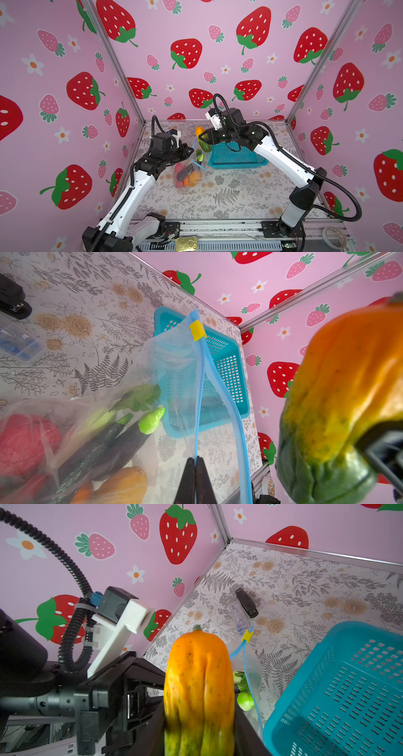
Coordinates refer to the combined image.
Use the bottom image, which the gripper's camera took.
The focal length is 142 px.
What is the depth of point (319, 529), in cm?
40.9
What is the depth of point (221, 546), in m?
0.714
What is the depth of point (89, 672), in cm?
14.5
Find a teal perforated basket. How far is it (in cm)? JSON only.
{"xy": [348, 689], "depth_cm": 29.2}
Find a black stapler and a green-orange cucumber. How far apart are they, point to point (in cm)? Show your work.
Black stapler: at (247, 603), depth ≈ 43.8 cm
Green-orange cucumber: at (198, 678), depth ≈ 7.3 cm
Gap in the image plane ≈ 17.5 cm
Depth gap = 43.8 − 7.3 = 36.5 cm
Total distance = √(gap in the image plane² + depth gap²) = √(17.5² + 36.5²) = 40.5 cm
